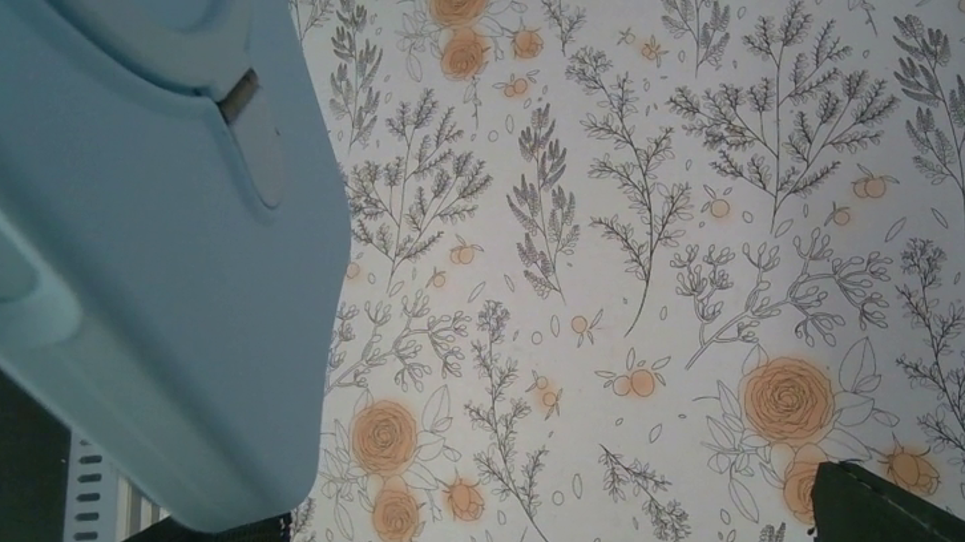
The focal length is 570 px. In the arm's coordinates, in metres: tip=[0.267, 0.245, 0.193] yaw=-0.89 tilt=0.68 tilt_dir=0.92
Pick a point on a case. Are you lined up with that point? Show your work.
Case: at (134, 242)
Spot straight below the gripper: (631, 451)
Gap right in the image ≈ -0.024 m
Gap up in the image ≈ 0.028 m
Image right, in the arm's axes = (cos(yaw), sin(yaw)) = (cos(-0.89), sin(-0.89)) = (0.629, -0.777)
Image up, in the arm's axes = (-sin(yaw), cos(yaw)) = (0.777, 0.629)
Move = gap right × image right + gap up × image up = -0.024 × (0.629, -0.777) + 0.028 × (0.777, 0.629) = (0.007, 0.036) m
Goal = tip + move = (0.267, 0.245) + (0.007, 0.036) = (0.274, 0.281) m
Distance to move = √(0.007² + 0.036²) = 0.037 m
Lined up (within 0.02 m)? 0.037 ≥ 0.02, so no
